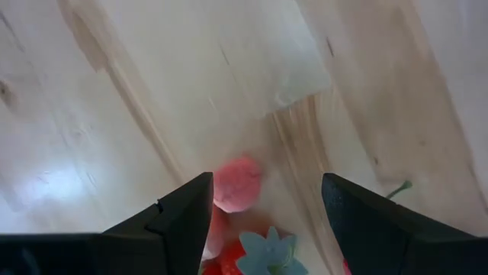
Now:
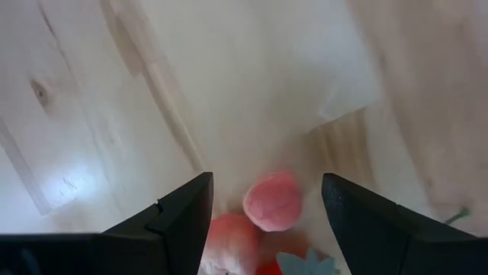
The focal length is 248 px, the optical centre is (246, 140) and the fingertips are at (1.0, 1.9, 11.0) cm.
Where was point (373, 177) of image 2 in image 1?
[326, 156]
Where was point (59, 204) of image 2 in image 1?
[32, 201]
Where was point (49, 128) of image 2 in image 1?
[15, 125]
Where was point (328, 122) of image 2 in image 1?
[283, 108]
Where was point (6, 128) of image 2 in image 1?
out of view
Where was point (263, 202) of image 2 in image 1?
[224, 186]
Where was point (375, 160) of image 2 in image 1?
[327, 140]
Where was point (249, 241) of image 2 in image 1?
[214, 223]
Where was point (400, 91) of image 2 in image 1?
[349, 78]
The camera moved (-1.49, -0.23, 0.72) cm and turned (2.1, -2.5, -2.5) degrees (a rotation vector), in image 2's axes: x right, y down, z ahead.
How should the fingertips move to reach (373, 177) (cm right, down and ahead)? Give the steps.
In image 1: (326, 156)
Lens distortion: small
Without the rotation = (326, 156) rotated by (-2.1, 2.5, 2.5) degrees = (337, 169)
Shift in x = 337 - 373 = -36 px
Pixels from centre = 337 - 246 = 91 px
Depth = (focal length * move right - pixels from centre * move ahead) / shift = (248 * (-1.49) - 91 * 0.72) / (-36) = (-369.52 - 65.52) / (-36) = -435.04 / (-36) = 12.1 cm
Right of the camera = (x - centre x) * depth / focal length = (373 - 246) * 12.1 / 248 = 6.2 cm
Down from the camera = (y - centre y) * depth / focal length = (177 - 140) * 12.1 / 248 = 1.8 cm
From the fingertips = (right, down, depth) - fingertips = (6.2, 1.8, 12.1) - (1.0, 1.9, 11.0) = (5.2, -0.1, 1.1) cm
Would the fingertips close on that exact spot? no
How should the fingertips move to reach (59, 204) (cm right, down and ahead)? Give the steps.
In image 1: (32, 201)
Lens distortion: small
Without the rotation = (32, 201) rotated by (-2.1, 2.5, 2.5) degrees = (46, 199)
Shift in x = 46 - 59 = -13 px
Pixels from centre = 46 - 246 = -200 px
Depth = (focal length * move right - pixels from centre * move ahead) / shift = (248 * (-1.49) - (-200) * 0.72) / (-13) = (-369.52 - (-144)) / (-13) = -225.52 / (-13) = 17.3 cm
Right of the camera ≈ -13.2 cm
Down from the camera ≈ 4.6 cm
From the fingertips = (right, down, depth) - fingertips = (-13.2, 4.6, 17.3) - (1.0, 1.9, 11.0) = (-14.2, 2.7, 6.3) cm
Would the fingertips close on that exact spot? no
